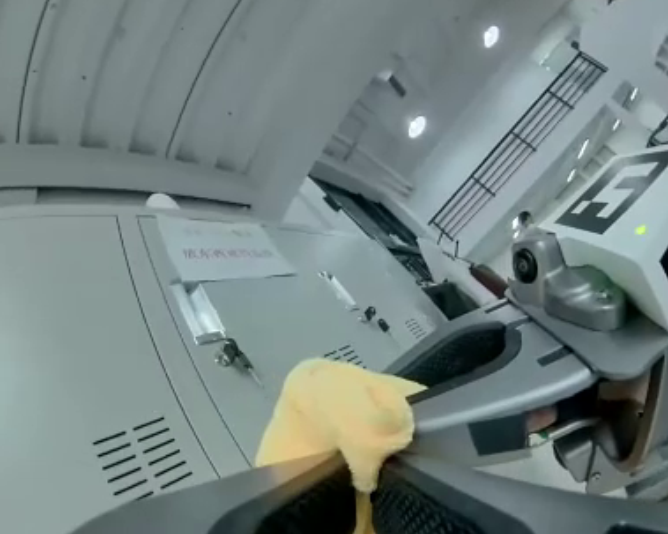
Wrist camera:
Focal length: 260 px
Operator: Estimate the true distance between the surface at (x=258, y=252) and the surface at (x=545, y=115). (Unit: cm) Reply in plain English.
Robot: The distance separating the surface at (x=258, y=252) and the surface at (x=545, y=115) is roughly 766.8 cm.
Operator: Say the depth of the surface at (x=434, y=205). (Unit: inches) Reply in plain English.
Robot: The surface at (x=434, y=205) has a depth from the camera of 256.2 in.
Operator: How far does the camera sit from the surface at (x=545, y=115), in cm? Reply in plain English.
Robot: Looking through the camera, the surface at (x=545, y=115) is about 497.3 cm away.
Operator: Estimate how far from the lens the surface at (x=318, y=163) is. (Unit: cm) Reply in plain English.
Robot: Looking through the camera, the surface at (x=318, y=163) is about 453.3 cm away.
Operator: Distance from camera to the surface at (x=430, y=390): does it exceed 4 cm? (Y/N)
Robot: Y.
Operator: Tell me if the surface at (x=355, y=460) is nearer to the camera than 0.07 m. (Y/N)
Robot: N.
